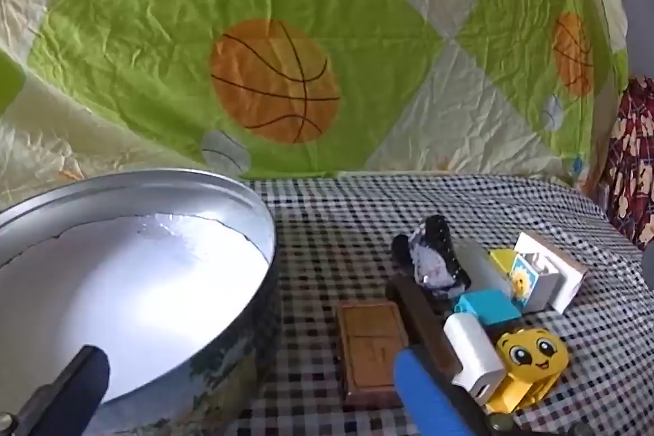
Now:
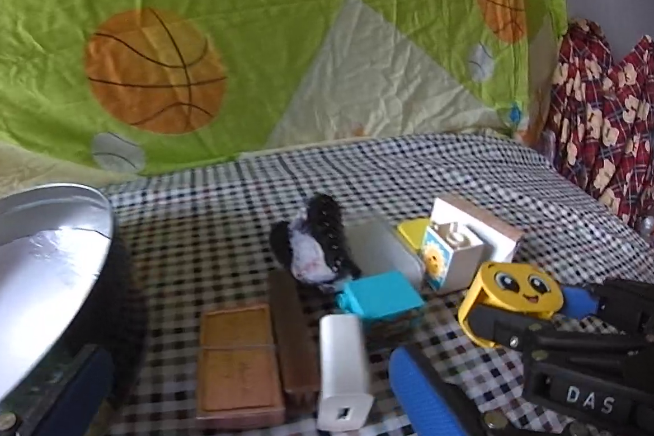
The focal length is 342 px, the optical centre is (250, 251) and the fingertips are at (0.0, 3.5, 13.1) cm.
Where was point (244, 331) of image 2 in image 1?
[378, 323]
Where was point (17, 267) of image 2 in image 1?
[123, 245]
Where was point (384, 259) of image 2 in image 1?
[482, 278]
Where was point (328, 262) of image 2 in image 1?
[449, 271]
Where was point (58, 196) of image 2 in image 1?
[182, 180]
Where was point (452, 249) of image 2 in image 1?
[537, 274]
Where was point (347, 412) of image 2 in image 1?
[482, 390]
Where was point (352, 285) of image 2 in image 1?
[466, 294]
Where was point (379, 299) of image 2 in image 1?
[489, 306]
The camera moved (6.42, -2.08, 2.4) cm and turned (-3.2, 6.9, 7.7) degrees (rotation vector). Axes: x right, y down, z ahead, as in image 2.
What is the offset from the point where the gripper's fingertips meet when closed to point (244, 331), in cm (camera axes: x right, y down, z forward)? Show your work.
Match in image 1: (378, 323)
Lens distortion: too large to triangulate
Estimated depth ~ 18.7 cm
Right of the camera = (x - centre x) * depth / focal length = (244 - 250) * 18.7 / 342 = -0.3 cm
Down from the camera = (y - centre y) * depth / focal length = (331 - 251) * 18.7 / 342 = 4.4 cm
From the fingertips = (right, down, depth) - fingertips = (-0.3, 4.4, 18.7) - (0.0, 3.5, 13.1) = (-0.3, 0.9, 5.6) cm
If I closed now, would that point be between the fingertips? no
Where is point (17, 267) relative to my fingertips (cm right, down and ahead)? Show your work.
Match in image 1: (123, 245)
Lens distortion: too large to triangulate
Estimated depth ~ 27.2 cm
Right of the camera ~ -22.2 cm
Down from the camera ~ 1.6 cm
From the fingertips = (right, down, depth) - fingertips = (-22.2, 1.6, 27.2) - (0.0, 3.5, 13.1) = (-22.2, -1.9, 14.1) cm
If I closed now, would that point be between the fingertips? no
